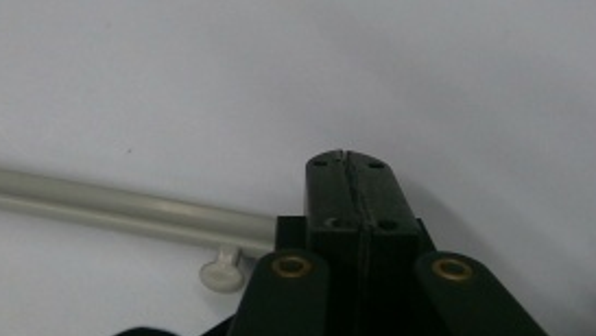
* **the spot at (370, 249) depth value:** 8.2 centimetres
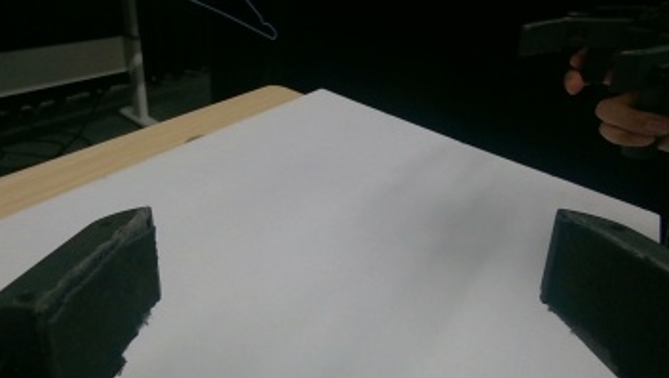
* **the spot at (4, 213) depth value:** 36.9 centimetres
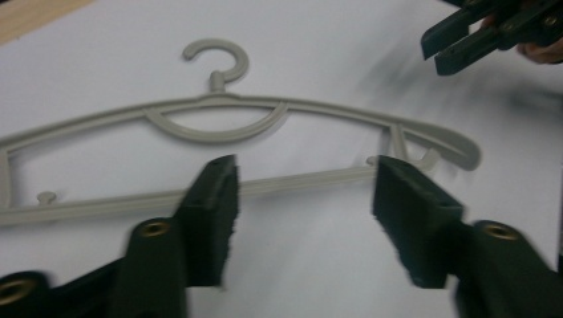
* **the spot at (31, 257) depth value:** 18.2 centimetres
